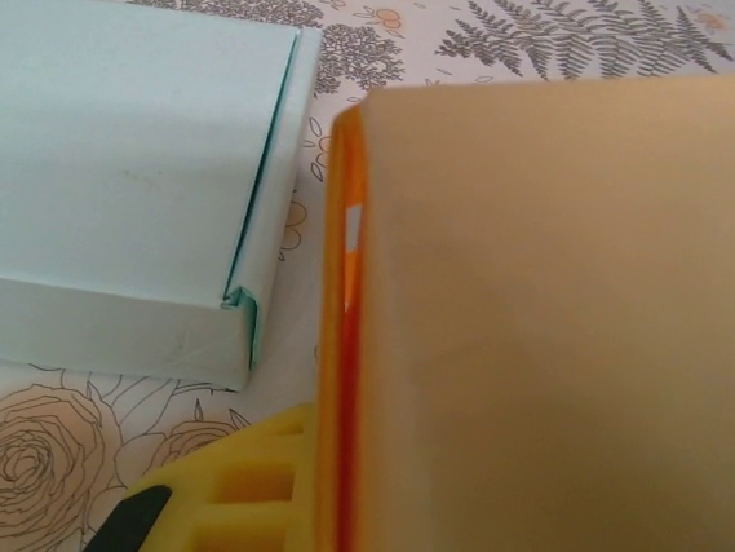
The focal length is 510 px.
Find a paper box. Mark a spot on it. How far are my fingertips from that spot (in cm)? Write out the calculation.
Where the fingertips would meet: pixel (343, 426), depth: about 9.4 cm
Paper box: pixel (106, 145), depth: about 12.3 cm
Forward = object depth - fingertip depth = 12.3 - 9.4 = 2.9 cm
Right of the fingertips: about -5.8 cm
Down from the fingertips: about -5.8 cm
Straight-line distance = sqrt(forward^2 + right^2 + down^2) = sqrt(2.9^2 + (-5.8)^2 + (-5.8)^2) = 8.7 cm
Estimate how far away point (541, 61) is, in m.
0.236
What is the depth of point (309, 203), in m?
0.173
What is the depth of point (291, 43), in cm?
15.4
